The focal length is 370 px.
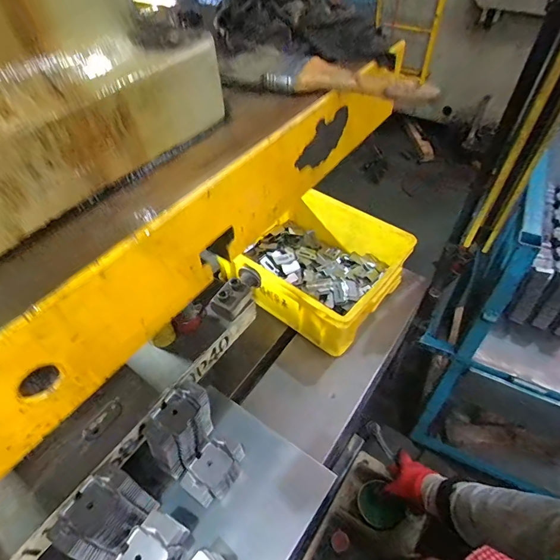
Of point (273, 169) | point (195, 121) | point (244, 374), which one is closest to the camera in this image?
point (195, 121)

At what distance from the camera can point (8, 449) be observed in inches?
8.60

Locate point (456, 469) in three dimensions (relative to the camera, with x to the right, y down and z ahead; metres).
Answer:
(0.679, 0.727, 1.438)

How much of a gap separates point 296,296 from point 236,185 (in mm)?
382

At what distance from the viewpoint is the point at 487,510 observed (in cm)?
44.9

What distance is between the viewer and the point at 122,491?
46.4 cm

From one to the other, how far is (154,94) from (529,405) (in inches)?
46.71

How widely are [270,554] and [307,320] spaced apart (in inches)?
14.45

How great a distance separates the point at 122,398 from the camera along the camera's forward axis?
53.2 cm

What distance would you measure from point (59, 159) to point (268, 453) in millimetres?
539

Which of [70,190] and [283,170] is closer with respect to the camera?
[70,190]

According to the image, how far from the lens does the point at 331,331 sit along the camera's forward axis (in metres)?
0.675

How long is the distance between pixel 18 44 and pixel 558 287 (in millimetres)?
1173

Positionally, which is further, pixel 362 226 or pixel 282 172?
pixel 362 226

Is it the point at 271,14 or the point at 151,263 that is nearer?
the point at 151,263

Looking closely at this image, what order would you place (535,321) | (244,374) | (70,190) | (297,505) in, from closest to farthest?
(70,190), (297,505), (244,374), (535,321)

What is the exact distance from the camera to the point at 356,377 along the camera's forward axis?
70.8 centimetres

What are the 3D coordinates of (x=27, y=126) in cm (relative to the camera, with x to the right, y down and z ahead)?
(-13.7, -8.3, 20.3)

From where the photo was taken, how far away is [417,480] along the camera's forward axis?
0.598 meters

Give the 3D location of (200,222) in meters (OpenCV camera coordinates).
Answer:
(-0.059, -0.042, 0.274)

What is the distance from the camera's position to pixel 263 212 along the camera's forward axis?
340 millimetres

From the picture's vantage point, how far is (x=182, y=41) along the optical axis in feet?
0.897

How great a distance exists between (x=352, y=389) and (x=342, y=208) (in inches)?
14.76
